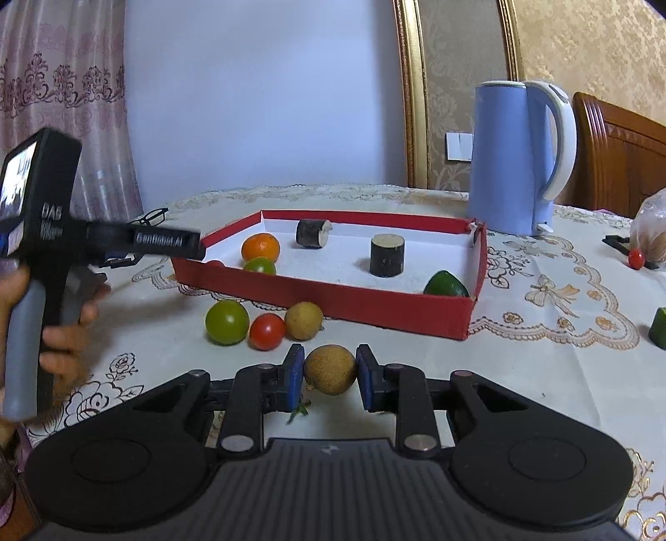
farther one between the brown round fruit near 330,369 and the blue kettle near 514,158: The blue kettle
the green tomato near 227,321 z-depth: 219 millimeters
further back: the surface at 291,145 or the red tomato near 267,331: The surface at 291,145
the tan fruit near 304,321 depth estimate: 221 millimeters
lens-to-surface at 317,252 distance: 381 millimeters
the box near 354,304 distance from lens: 234 millimeters
